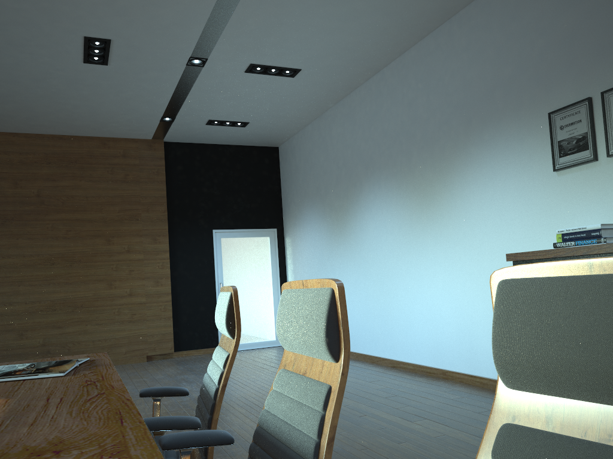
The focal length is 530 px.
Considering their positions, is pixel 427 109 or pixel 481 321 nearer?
pixel 481 321

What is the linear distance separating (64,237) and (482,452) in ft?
27.9

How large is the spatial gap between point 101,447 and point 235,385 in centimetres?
511

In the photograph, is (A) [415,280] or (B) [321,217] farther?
(B) [321,217]

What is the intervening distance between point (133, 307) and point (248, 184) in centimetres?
296

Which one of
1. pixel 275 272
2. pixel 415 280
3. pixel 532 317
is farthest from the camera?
pixel 275 272

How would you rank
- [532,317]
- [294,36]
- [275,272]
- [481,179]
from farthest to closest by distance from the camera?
[275,272]
[294,36]
[481,179]
[532,317]

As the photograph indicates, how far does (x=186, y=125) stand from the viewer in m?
8.36

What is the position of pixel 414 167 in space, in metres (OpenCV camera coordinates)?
(1.23, -0.99, 6.06)

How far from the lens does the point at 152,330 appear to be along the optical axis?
28.7 ft

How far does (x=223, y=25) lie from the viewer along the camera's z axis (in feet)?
17.3

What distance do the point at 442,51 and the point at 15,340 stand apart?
23.4 feet

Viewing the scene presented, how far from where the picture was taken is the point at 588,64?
3989 millimetres

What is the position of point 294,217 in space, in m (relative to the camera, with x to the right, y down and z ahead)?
(-0.22, -0.65, 9.42)

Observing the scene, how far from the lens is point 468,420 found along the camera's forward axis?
158 inches

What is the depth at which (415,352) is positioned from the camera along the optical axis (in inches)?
243

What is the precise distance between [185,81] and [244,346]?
4754mm

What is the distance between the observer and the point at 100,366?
239 cm

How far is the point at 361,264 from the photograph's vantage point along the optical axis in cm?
726

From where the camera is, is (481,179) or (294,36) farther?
(294,36)

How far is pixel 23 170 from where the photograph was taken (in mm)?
8155

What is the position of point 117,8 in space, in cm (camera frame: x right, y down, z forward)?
(-172, -223, 481)

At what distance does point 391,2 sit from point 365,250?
317 centimetres
